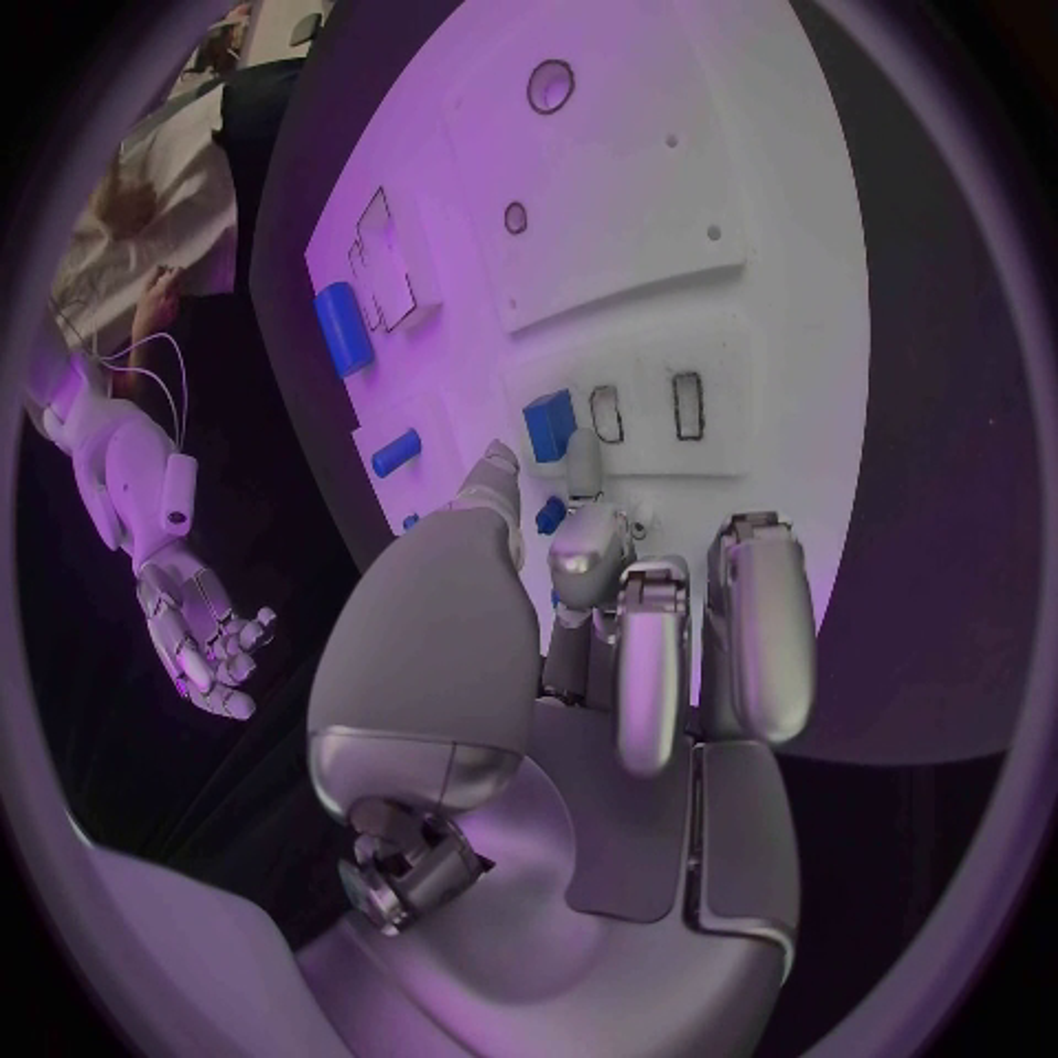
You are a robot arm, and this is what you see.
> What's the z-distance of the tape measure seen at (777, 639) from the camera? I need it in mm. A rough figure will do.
Can't see any tape measure
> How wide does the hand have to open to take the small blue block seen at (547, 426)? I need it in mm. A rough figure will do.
23 millimetres
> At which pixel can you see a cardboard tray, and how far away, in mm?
Cardboard tray not visible
